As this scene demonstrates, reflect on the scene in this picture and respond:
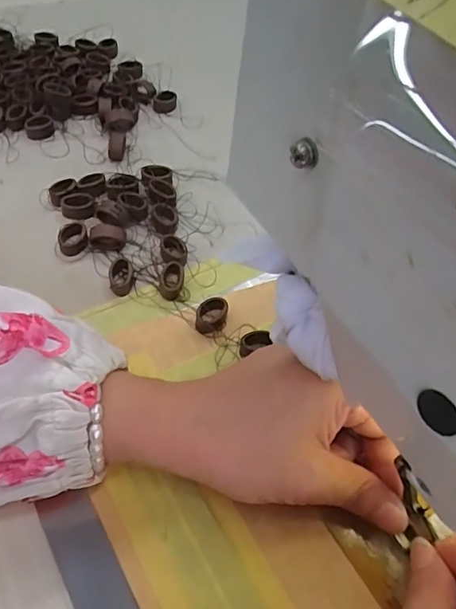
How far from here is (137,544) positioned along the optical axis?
0.692 ft

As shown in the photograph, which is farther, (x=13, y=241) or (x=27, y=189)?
(x=27, y=189)

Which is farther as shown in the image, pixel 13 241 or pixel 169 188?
pixel 169 188

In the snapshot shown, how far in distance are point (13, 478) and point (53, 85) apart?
0.303 metres

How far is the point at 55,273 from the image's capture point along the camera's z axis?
0.294m

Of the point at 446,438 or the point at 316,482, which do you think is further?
the point at 316,482

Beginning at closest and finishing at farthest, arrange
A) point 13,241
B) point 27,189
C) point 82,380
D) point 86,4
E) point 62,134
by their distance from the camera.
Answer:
point 82,380
point 13,241
point 27,189
point 62,134
point 86,4

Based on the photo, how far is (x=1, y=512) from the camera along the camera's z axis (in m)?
0.218

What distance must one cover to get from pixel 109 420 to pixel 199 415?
0.114 ft

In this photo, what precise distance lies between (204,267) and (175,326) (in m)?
0.044

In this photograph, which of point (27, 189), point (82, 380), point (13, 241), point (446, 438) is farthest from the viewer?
point (27, 189)

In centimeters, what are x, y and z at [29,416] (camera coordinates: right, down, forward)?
(-7.3, 4.1, 18.2)

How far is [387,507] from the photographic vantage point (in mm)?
215

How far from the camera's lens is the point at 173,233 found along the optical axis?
1.035 ft

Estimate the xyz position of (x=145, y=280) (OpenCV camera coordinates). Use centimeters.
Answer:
(-4.9, -1.4, 29.7)

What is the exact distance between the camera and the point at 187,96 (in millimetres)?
414

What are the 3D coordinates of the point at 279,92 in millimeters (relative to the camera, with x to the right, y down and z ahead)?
(13, -55, 132)

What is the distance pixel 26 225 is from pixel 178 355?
0.423ft

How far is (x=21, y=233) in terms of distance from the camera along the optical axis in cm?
30.5

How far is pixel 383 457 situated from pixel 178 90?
32.9 cm

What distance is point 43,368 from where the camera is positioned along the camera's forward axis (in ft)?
0.617

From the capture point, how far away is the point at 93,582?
210mm

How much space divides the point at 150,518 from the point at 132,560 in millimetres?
18
